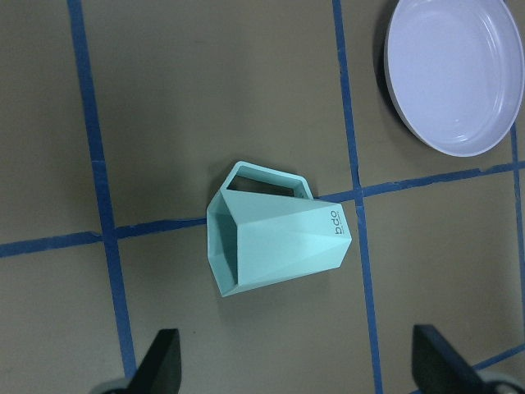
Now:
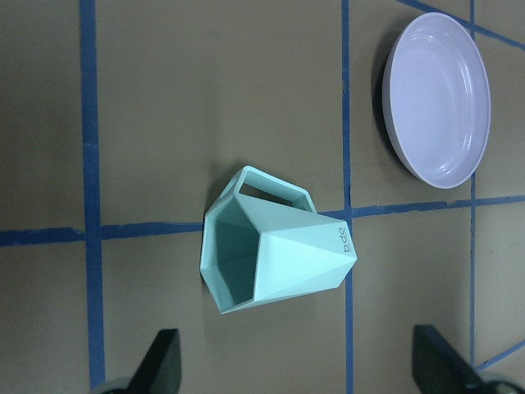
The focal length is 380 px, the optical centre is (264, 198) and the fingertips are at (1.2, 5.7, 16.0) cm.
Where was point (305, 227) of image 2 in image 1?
[289, 215]
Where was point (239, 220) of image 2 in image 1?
[228, 213]
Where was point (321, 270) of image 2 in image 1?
[312, 252]
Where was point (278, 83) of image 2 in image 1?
[268, 76]
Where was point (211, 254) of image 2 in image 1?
[215, 244]
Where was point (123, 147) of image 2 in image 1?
[126, 159]
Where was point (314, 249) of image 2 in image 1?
[298, 234]
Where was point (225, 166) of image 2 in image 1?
[223, 163]
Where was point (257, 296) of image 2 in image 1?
[240, 281]
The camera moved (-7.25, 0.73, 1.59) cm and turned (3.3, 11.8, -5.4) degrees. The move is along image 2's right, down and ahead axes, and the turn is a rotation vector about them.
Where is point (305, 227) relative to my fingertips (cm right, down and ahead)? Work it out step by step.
Match in image 1: (289, 215)
Lens distortion: small
With the camera's turn undone = (289, 215) rotated by (-3.3, -11.8, 5.4) degrees = (208, 236)
Disparity in x = 208 − 305 = -97 px
Pixels from centre = 208 − 264 = -56 px
Depth = (focal length × move right − pixels from centre × move ahead) ÷ disparity = (380 × (-7.25) − (-56) × 1.59) ÷ (-97) = (-2755 − (-89.04)) ÷ (-97) = -2665.96 ÷ (-97) = 27.5 cm
Right of the camera = (x − centre x) × depth ÷ focal length = (305 − 264) × 27.5 ÷ 380 = 3.0 cm
Down from the camera = (y − centre y) × depth ÷ focal length = (227 − 198) × 27.5 ÷ 380 = 2.1 cm
Offset = (right, down, depth) − fingertips = (3.0, 2.1, 27.5) − (1.2, 5.7, 16.0) = (1.8, -3.6, 11.5) cm
Between the fingers? no
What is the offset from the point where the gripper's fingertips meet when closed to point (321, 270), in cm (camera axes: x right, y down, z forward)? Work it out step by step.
Match in image 1: (312, 252)
Lens distortion: small
With the camera's turn undone = (312, 252) rotated by (-3.3, -11.8, 5.4) degrees = (227, 275)
Disparity in x = 227 − 321 = -94 px
Pixels from centre = 227 − 264 = -37 px
Depth = (focal length × move right − pixels from centre × move ahead) ÷ disparity = (380 × (-7.25) − (-37) × 1.59) ÷ (-94) = (-2755 − (-58.83)) ÷ (-94) = -2696.17 ÷ (-94) = 28.7 cm
Right of the camera = (x − centre x) × depth ÷ focal length = (321 − 264) × 28.7 ÷ 380 = 4.3 cm
Down from the camera = (y − centre y) × depth ÷ focal length = (270 − 198) × 28.7 ÷ 380 = 5.4 cm
Offset = (right, down, depth) − fingertips = (4.3, 5.4, 28.7) − (1.2, 5.7, 16.0) = (3.1, -0.3, 12.7) cm
Between the fingers? no
